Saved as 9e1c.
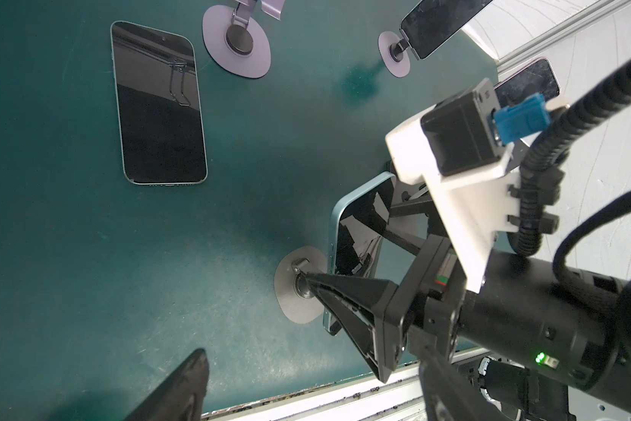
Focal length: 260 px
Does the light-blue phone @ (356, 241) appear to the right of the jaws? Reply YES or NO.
YES.
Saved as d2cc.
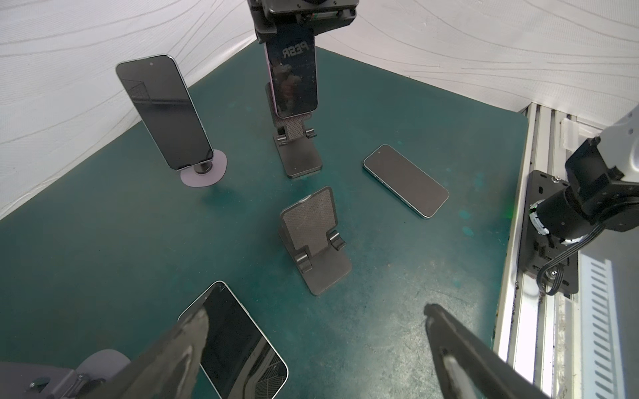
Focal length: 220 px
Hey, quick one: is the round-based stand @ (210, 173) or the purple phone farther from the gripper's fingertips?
round-based stand
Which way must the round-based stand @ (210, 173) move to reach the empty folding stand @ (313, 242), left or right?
right
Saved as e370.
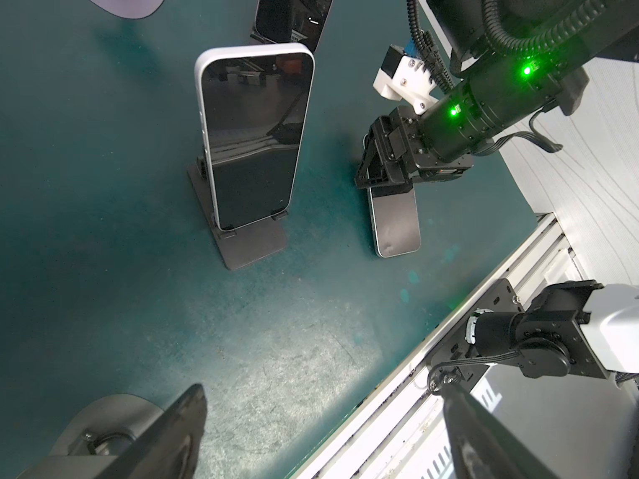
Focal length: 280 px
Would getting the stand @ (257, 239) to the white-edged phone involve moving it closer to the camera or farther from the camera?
closer
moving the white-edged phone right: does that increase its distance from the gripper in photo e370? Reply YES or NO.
NO.
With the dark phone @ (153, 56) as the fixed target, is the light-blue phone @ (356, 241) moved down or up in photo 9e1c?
up
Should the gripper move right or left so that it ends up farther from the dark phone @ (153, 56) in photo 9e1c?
right
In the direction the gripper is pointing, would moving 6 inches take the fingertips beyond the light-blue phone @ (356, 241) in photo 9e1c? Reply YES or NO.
YES.
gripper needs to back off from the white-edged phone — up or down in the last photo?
down
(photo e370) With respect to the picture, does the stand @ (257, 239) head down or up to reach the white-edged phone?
up
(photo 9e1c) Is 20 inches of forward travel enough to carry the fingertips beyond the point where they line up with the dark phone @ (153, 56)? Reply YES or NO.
YES.
